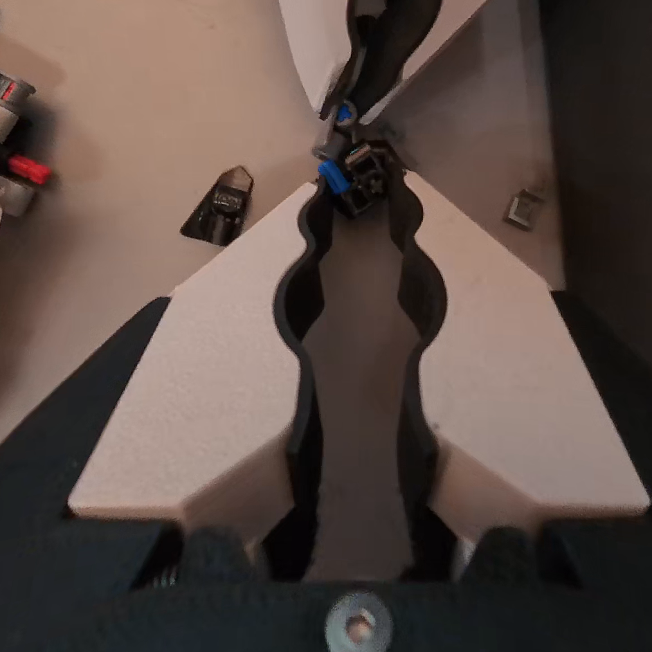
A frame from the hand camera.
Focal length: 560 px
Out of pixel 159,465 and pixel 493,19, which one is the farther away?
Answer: pixel 493,19
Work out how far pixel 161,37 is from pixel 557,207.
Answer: approx. 12.2 cm
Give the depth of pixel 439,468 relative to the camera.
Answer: approx. 7.2 cm
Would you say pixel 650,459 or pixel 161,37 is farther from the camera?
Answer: pixel 161,37
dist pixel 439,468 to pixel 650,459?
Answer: approx. 2.5 cm
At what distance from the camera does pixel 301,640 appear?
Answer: approx. 5.4 cm
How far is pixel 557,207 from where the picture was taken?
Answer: approx. 15.5 cm
